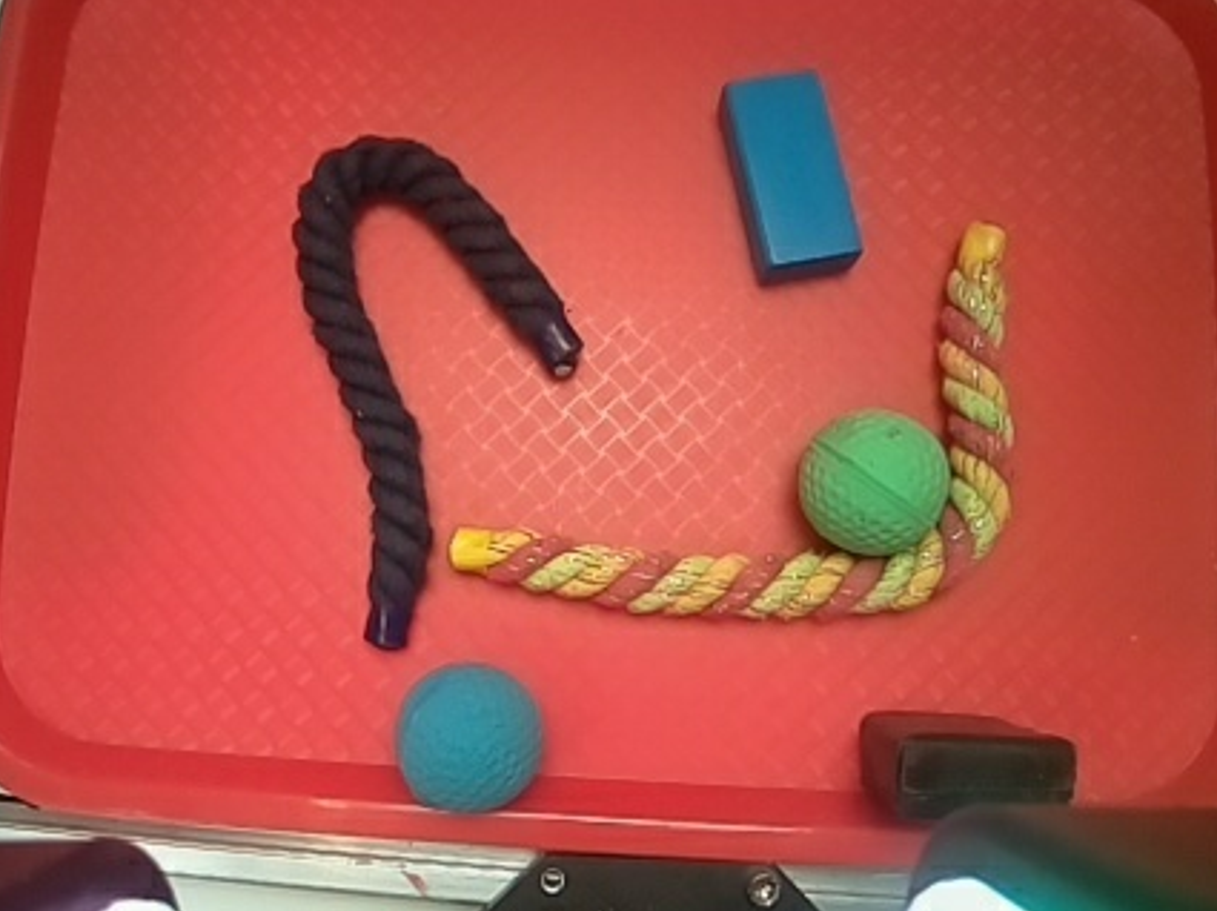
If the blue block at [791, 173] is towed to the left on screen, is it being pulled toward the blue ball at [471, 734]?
Yes.
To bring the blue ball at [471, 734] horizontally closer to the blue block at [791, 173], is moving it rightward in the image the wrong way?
No.
